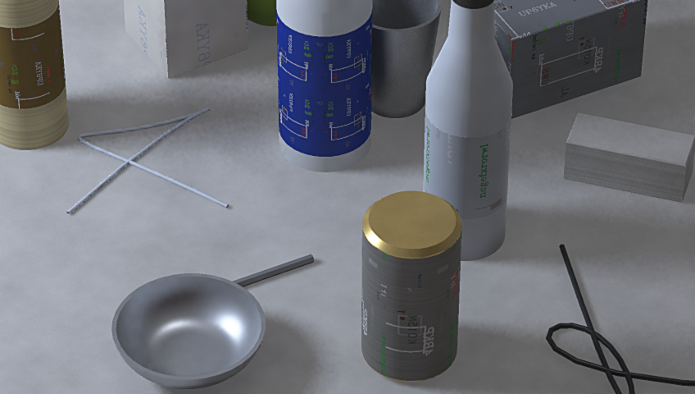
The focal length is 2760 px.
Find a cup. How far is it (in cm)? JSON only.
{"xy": [402, 54], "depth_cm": 204.6}
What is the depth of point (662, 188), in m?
2.018
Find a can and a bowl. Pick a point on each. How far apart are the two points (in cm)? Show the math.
Can: pixel (411, 286), depth ≈ 181.8 cm
Bowl: pixel (188, 330), depth ≈ 191.4 cm
Difference in the image plane ≈ 15.6 cm
Depth difference = 191.4 - 181.8 = 9.6 cm
Straight-line distance = sqrt(difference in the image plane^2 + depth difference^2) = sqrt(15.6^2 + 9.6^2) = 18.3 cm
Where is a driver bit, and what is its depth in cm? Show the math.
Position in the image: (275, 271)
Opposite edges: (238, 283), (313, 257)
Size in the image = sqrt((313 - 238)^2 + (283 - 257)^2) = 79 px
Actual size ≈ 5.9 cm
Depth = focal length * actual size / size in the image = 2760 * 5.9 / 79 = 206.1 cm
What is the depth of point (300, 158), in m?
2.045
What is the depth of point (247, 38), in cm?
215.1
